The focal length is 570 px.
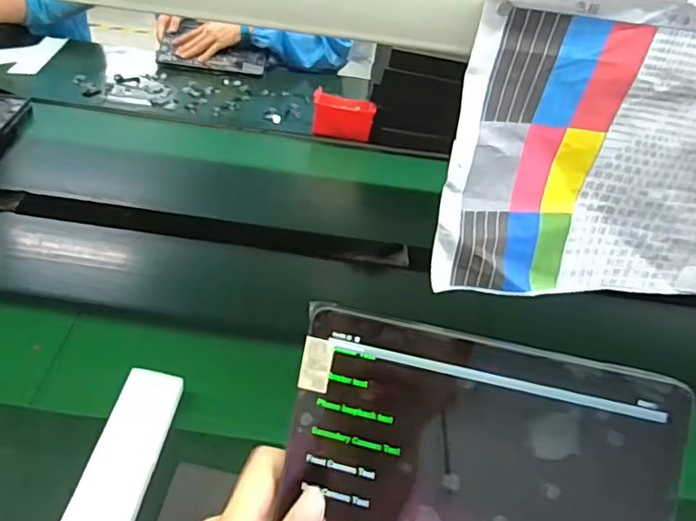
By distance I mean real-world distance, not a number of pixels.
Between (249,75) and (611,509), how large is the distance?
4.028 ft

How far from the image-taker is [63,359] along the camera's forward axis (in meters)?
0.596

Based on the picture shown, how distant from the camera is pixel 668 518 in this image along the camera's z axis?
10.81 inches

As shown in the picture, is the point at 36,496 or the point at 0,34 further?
the point at 0,34

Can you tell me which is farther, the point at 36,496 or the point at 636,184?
the point at 36,496

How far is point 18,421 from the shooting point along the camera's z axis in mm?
539

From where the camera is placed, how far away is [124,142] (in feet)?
3.190

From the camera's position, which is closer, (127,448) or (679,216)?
(679,216)

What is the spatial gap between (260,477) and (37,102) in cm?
95.7

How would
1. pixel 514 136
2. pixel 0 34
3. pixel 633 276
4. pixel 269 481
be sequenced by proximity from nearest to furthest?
pixel 269 481 < pixel 514 136 < pixel 633 276 < pixel 0 34

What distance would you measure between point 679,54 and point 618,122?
0.050 m

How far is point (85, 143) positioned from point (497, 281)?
0.813 metres

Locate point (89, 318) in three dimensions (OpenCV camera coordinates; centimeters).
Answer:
(-30.0, 6.4, 64.3)

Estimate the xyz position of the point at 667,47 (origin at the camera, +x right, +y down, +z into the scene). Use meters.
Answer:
(0.181, -0.124, 0.327)

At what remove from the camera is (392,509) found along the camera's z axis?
545mm

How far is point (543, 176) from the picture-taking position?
384 mm

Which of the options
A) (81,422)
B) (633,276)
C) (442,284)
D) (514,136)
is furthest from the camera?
(81,422)

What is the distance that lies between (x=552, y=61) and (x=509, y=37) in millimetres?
33

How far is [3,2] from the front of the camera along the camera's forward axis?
1.103 m

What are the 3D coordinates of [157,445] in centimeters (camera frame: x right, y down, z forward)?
(-17.6, 16.3, 52.9)

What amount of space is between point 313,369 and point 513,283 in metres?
0.185

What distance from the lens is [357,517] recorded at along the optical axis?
528 millimetres

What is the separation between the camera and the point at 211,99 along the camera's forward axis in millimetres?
1161
